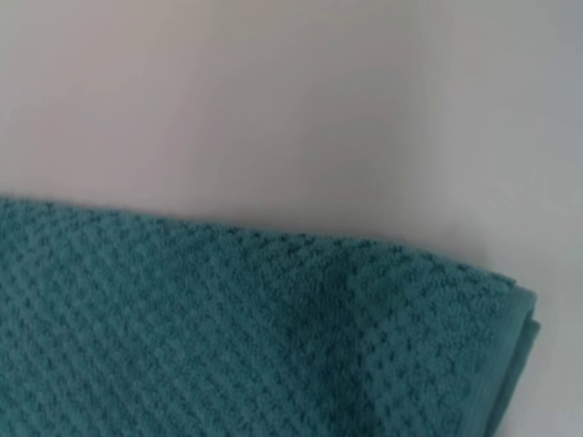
[request] Measure how far point (193, 204) and point (420, 96) are from each other. Use cm. Round it. Use a full sentence.
[reply] The distance of point (193, 204) from point (420, 96) is about 11 cm.
[request] Please tell me the depth of point (273, 33) as seen from the camera. Use cm. Round it. Use a full sentence.
[reply] Point (273, 33) is at a depth of 26 cm.
[request] Give an estimate of the distance between point (474, 17) and point (209, 24). Use cm. Round it. Use a full sentence.
[reply] Between point (474, 17) and point (209, 24), the distance is 12 cm.
[request] Range to point (209, 24) in cm? Round it. Use a full sentence.
[reply] Point (209, 24) has a depth from the camera of 26 cm.
[request] So how far away from us is point (474, 17) in this picture in cm? Round it. Use a full sentence.
[reply] In this image, the depth of point (474, 17) is roughly 26 cm.
